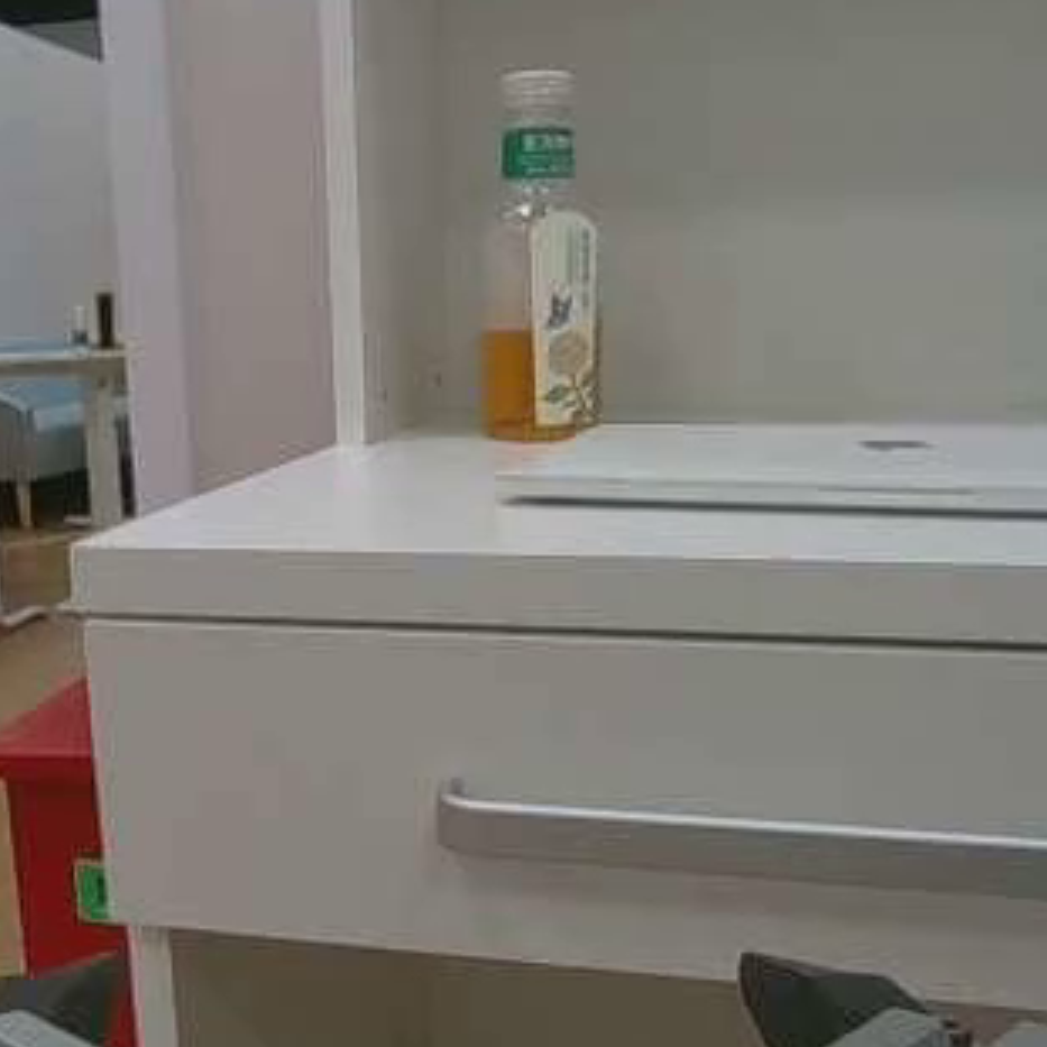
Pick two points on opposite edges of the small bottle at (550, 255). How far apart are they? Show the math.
Physical size ≈ 5.8 cm
Endpoints: (486, 255), (597, 255)
Size in the image = 597 - 486 = 111 px
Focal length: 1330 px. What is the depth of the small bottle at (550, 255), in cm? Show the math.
Depth = focal length * physical size / size in the image = 1330 * 5.8 / 111 = 69.5 cm
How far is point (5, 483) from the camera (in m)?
5.030
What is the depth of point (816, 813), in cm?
39.8
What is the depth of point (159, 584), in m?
0.433
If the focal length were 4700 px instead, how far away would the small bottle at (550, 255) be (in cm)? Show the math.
Depth = focal length * physical size / size in the image = 4700 * 5.8 / 111 = 245.6 cm
